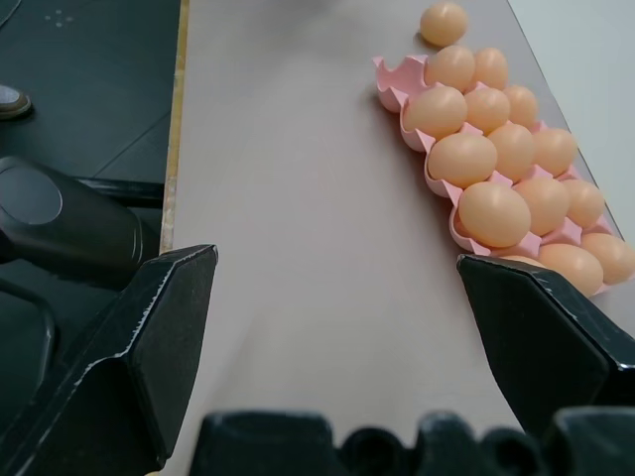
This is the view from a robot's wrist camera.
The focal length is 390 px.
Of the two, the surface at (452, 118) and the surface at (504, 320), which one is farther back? the surface at (452, 118)
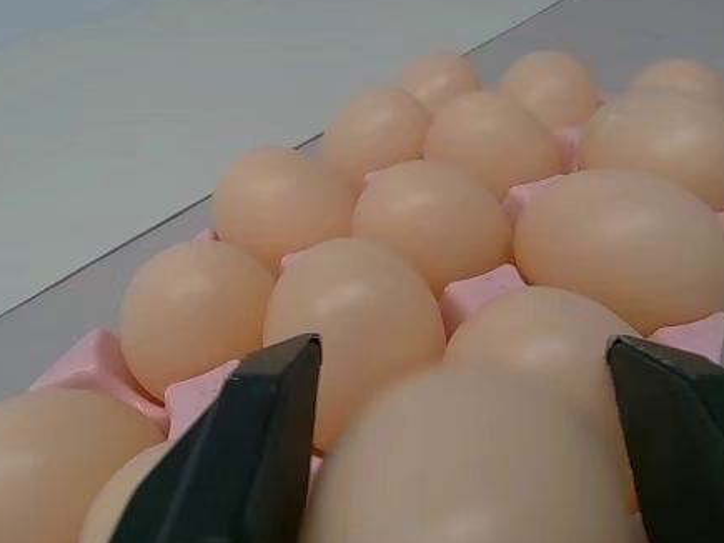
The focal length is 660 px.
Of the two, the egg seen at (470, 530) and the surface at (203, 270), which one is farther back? the surface at (203, 270)
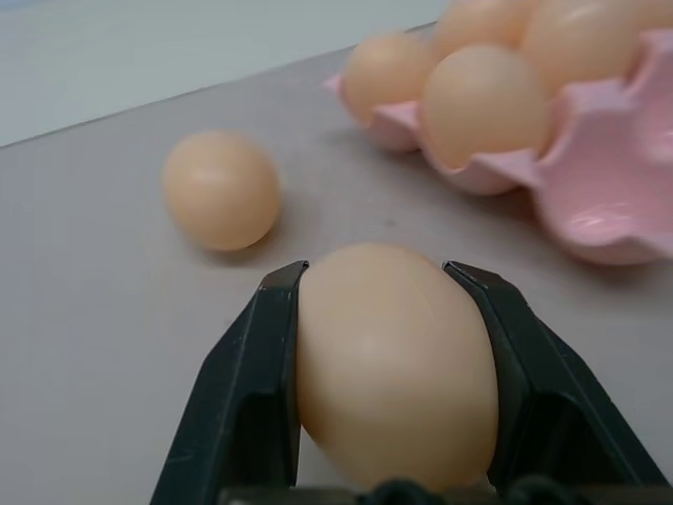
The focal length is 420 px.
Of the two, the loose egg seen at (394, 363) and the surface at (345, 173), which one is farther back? the surface at (345, 173)
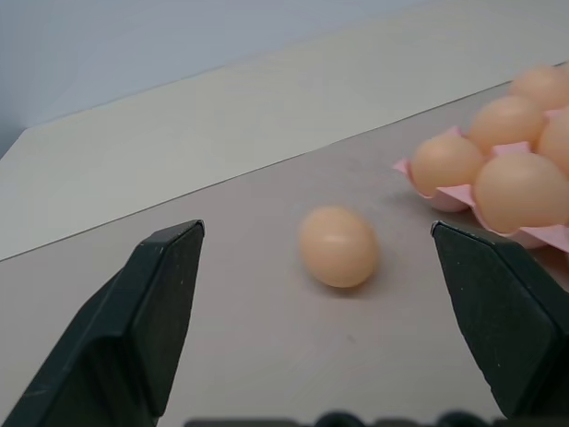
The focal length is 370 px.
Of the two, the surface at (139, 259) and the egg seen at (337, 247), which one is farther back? the egg seen at (337, 247)
